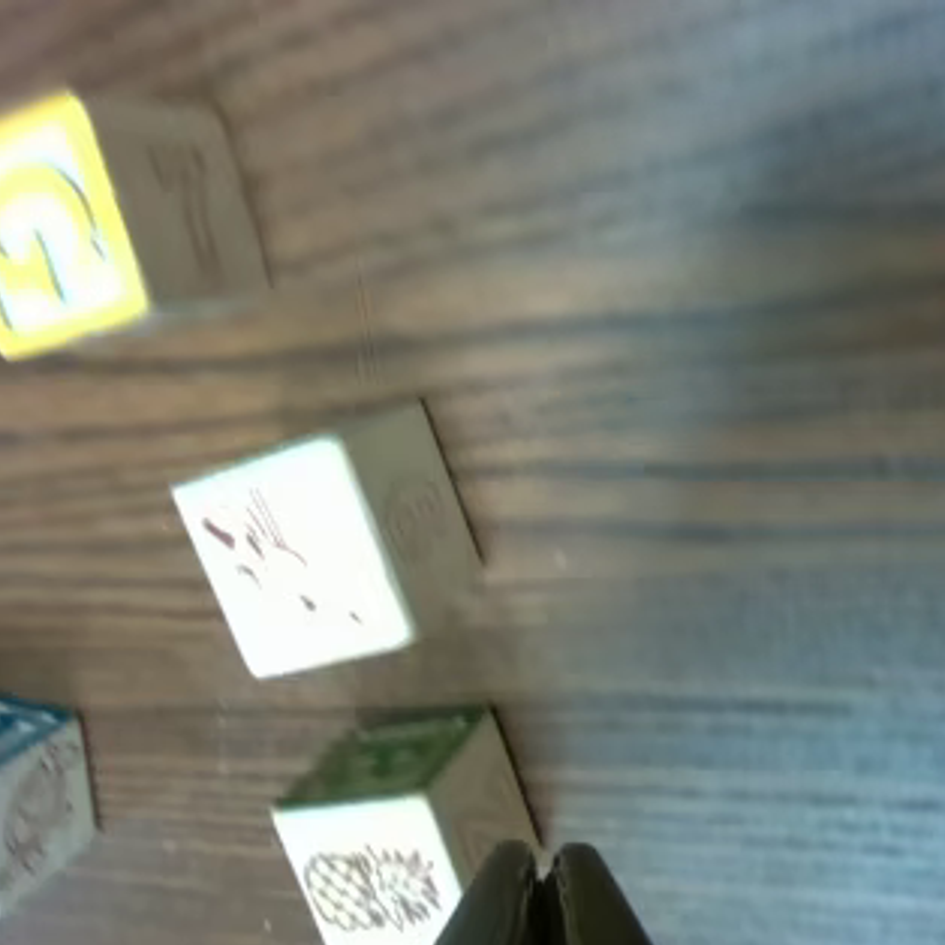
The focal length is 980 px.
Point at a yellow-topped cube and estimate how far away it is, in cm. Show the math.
Location: (88, 185)
Opposite edges: (58, 93), (132, 326)
Span in the image = sqrt((132 - 58)^2 + (326 - 93)^2) = 244 px
True span ≈ 3.0 cm
Distance = focal length * true span / span in the image = 980 * 3.0 / 244 = 12.0 cm
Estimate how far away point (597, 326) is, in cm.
14.2
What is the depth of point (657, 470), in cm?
14.6
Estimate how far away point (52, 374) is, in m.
0.177
